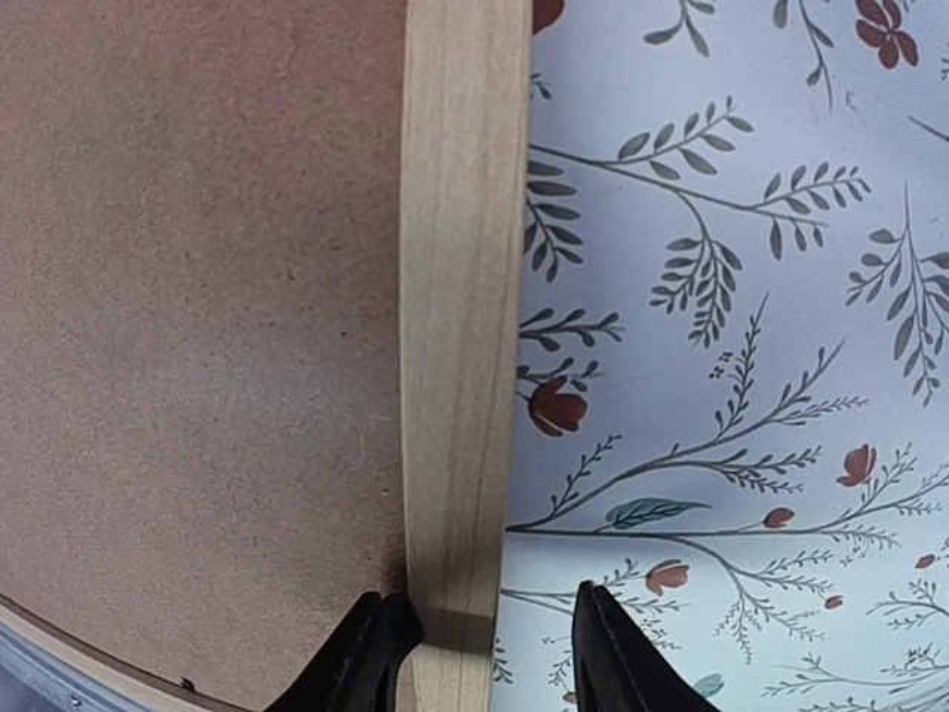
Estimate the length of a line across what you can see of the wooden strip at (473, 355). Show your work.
Real size ≈ 1.8 cm
Endpoints: (400, 353), (514, 357)
Apparent size = √((514 − 400)² + (357 − 353)²) = 114 px
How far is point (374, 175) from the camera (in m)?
0.07
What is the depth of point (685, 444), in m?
0.10
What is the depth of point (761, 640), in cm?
11.9
